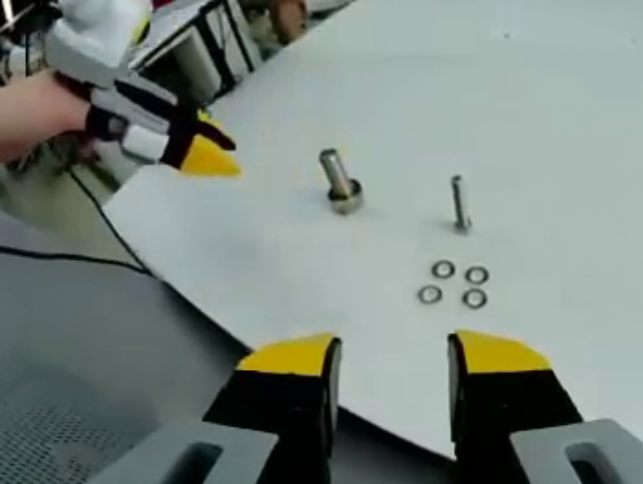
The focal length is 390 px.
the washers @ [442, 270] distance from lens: 12.2 in
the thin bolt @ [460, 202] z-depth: 11.8 in
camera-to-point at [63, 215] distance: 98.0 in
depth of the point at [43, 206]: 109.9 in
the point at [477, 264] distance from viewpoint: 11.9 in
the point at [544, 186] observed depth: 12.6 in
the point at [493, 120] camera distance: 16.0 in
